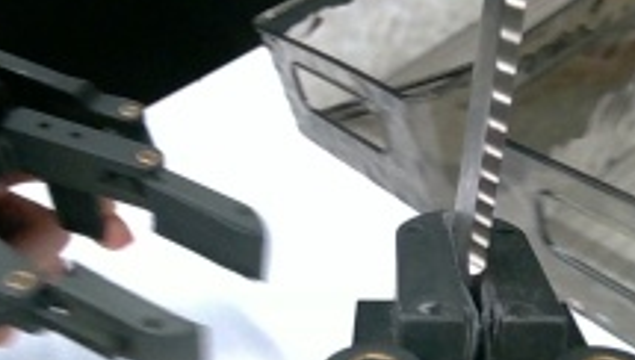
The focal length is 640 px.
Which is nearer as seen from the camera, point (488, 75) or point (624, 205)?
point (488, 75)

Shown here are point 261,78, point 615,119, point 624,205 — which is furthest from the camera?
point 261,78

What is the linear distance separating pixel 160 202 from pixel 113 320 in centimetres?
4.7

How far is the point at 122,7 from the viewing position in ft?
2.169

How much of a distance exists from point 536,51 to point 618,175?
7.4cm

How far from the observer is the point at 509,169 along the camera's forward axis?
227 millimetres

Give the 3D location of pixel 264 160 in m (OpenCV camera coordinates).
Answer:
(-0.032, -0.012, 0.409)

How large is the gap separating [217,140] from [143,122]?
223 millimetres

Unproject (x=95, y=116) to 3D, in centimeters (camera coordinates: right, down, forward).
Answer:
(-7.2, -2.1, 22.4)

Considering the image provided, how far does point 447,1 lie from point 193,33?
1.126 feet

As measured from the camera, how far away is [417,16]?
0.437 meters

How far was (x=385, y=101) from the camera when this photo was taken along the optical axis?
282mm

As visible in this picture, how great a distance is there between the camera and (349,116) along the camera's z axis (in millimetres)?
408

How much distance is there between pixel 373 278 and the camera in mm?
297

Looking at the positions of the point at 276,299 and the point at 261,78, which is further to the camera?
the point at 261,78

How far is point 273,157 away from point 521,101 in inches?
7.54

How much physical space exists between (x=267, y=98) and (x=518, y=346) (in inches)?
16.15

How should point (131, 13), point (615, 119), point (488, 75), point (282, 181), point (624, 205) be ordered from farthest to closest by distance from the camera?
point (131, 13), point (282, 181), point (615, 119), point (624, 205), point (488, 75)

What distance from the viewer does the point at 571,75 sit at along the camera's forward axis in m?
0.262

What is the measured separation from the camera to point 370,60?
0.430m

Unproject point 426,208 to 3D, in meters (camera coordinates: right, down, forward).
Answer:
(0.054, 0.014, 0.311)

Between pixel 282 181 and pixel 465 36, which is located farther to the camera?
pixel 465 36

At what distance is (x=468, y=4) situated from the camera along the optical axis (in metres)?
0.456
